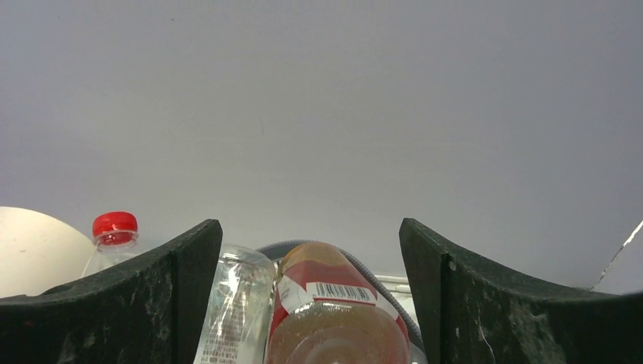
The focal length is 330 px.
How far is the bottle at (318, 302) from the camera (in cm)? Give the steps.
Actual size: about 5.6 cm
Endpoints: (274, 302), (390, 302)
Size in the image = 390 - 274 = 116 px
Depth = focal length * actual size / size in the image = 330 * 5.6 / 116 = 15.9 cm
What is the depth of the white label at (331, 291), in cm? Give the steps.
Actual size: about 3.3 cm
Endpoints: (306, 288), (374, 296)
Size in the image = sqrt((374 - 306)^2 + (296 - 288)^2) = 68 px
Depth = focal length * actual size / size in the image = 330 * 3.3 / 68 = 16.0 cm
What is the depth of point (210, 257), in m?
0.135
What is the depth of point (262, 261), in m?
0.212
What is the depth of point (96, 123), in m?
0.497
